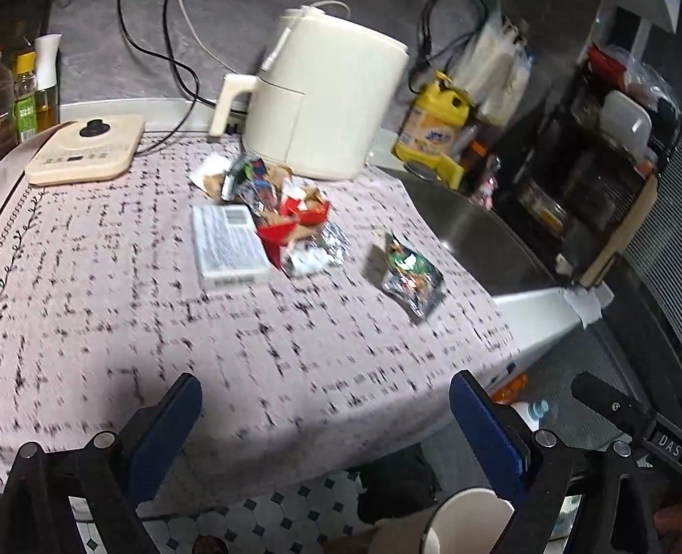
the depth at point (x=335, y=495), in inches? 36.5 inches
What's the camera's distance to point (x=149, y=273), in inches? 9.8 inches
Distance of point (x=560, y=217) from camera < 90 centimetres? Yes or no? yes
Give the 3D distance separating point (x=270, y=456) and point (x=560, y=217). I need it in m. 0.733 metres
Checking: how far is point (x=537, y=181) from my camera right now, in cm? 64.7 centimetres
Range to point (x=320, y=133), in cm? 41.3 centimetres
